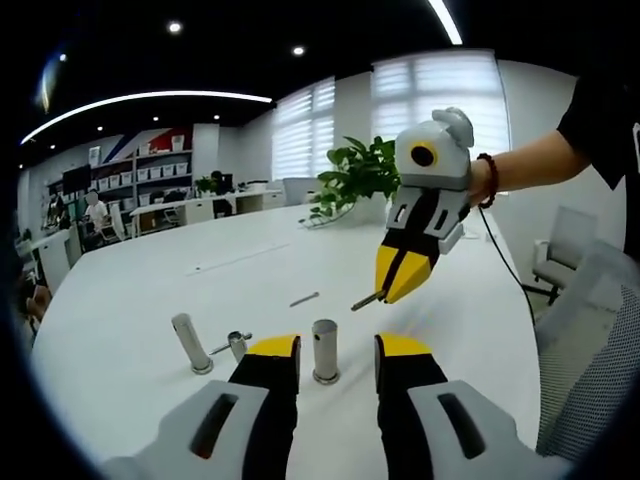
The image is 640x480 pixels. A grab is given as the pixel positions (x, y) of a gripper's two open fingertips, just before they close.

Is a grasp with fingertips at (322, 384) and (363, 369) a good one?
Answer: No

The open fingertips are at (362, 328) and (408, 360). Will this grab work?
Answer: No

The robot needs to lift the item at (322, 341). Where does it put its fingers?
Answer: [[301, 351], [349, 351]]

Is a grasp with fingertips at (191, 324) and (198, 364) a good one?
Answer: Yes

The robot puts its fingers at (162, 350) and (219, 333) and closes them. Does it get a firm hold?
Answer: Yes

